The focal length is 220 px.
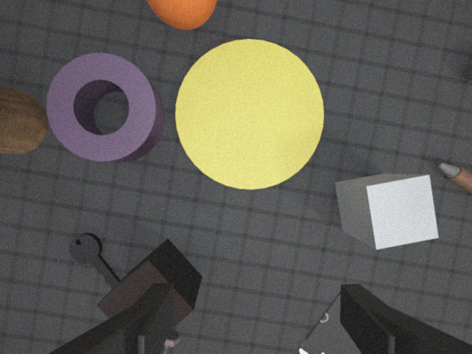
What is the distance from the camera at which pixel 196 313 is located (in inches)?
5.93

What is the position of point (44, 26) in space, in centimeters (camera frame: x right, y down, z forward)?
(-12.5, -9.9, 14.1)

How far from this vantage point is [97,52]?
0.468ft

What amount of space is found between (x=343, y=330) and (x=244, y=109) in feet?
0.555

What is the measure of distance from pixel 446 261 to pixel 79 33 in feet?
0.976

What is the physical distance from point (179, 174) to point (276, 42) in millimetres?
111

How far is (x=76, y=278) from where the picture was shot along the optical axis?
0.147 metres

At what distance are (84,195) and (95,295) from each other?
0.069 m

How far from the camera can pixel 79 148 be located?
0.126m

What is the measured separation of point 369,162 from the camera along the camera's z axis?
0.150 meters

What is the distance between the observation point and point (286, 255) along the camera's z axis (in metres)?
0.151

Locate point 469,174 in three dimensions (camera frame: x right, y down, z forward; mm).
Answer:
(153, -2, 142)

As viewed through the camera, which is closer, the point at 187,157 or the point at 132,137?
the point at 132,137

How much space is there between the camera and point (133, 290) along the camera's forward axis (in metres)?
0.113

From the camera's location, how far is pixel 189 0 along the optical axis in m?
0.112

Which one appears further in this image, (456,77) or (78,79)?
(456,77)
